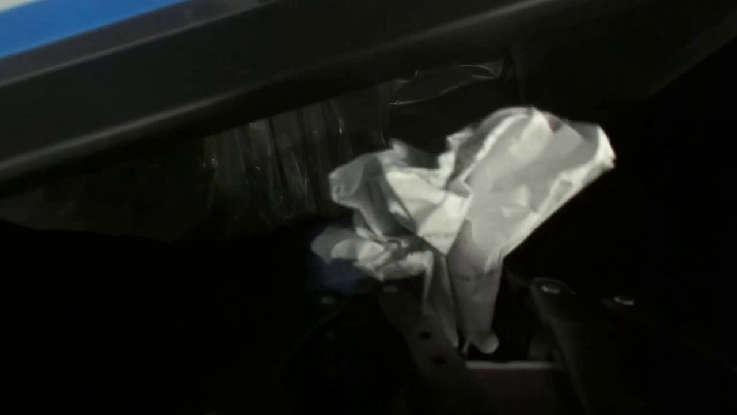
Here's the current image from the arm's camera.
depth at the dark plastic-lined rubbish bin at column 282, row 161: 47 cm
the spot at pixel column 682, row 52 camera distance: 27 cm
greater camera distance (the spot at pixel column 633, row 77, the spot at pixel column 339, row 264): the spot at pixel column 633, row 77
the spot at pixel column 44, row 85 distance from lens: 10 cm
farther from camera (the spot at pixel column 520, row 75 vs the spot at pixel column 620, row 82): the spot at pixel column 520, row 75
